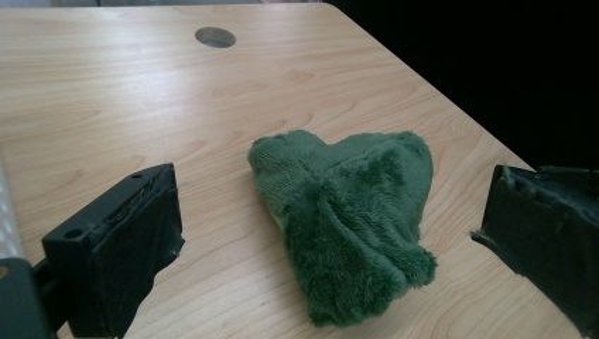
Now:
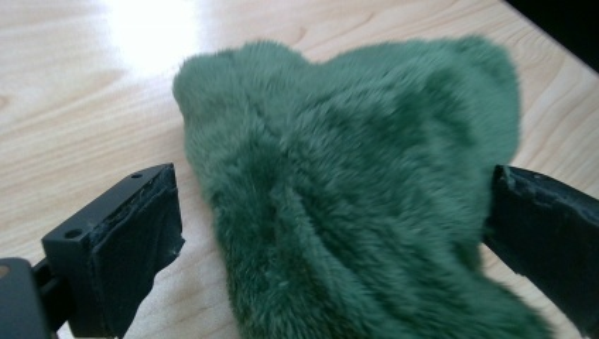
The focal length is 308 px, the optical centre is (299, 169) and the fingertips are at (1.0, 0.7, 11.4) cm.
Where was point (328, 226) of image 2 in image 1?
[342, 215]
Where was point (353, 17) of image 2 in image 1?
[342, 106]
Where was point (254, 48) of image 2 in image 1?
[295, 135]
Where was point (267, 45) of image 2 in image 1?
[301, 133]
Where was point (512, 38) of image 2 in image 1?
[447, 120]
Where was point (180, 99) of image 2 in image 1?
[254, 160]
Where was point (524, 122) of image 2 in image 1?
[453, 175]
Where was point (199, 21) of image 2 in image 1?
[246, 110]
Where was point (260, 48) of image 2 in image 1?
[298, 135]
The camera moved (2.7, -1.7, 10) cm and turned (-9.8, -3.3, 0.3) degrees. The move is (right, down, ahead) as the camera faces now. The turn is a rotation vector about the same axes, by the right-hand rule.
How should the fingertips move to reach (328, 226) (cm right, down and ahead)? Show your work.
Match in image 1: (342, 215)
Lens distortion: small
Corrected for the turn = (342, 215) rotated by (9.8, 3.3, -0.3) degrees = (360, 162)
Disparity in y = 162 - 226 = -64 px
Pixels from centre = 162 - 169 = -7 px
Depth = (focal length · move down - pixels from centre · move ahead) / disparity = (308 · (-1.7) - (-7) · 10) / (-64) = (-523.6 - (-70)) / (-64) = -453.6 / (-64) = 7.1 cm
Right of the camera = (x - centre x) · depth / focal length = (328 - 299) · 7.1 / 308 = 0.7 cm
Down from the camera = (y - centre y) · depth / focal length = (226 - 169) · 7.1 / 308 = 1.3 cm
From the fingertips = (right, down, depth) - fingertips = (0.7, 1.3, 7.1) - (1.0, 0.7, 11.4) = (-0.3, 0.6, -4.3) cm
Between the fingers? maybe
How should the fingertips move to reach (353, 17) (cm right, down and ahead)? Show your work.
Match in image 1: (342, 106)
Lens distortion: small
Corrected for the turn = (342, 106) rotated by (9.8, 3.3, -0.3) degrees = (363, 47)
Disparity in y = 47 - 17 = 30 px
Pixels from centre = 47 - 169 = -122 px
Depth = (focal length · move down - pixels from centre · move ahead) / disparity = (308 · (-1.7) - (-122) · 10) / 30 = (-523.6 - (-1220)) / 30 = 696.4 / 30 = 23.2 cm
Right of the camera ≈ 4.1 cm
Down from the camera ≈ -11.6 cm
From the fingertips = (right, down, depth) - fingertips = (4.1, -11.6, 23.2) - (1.0, 0.7, 11.4) = (3.1, -12.3, 11.8) cm
Between the fingers? no
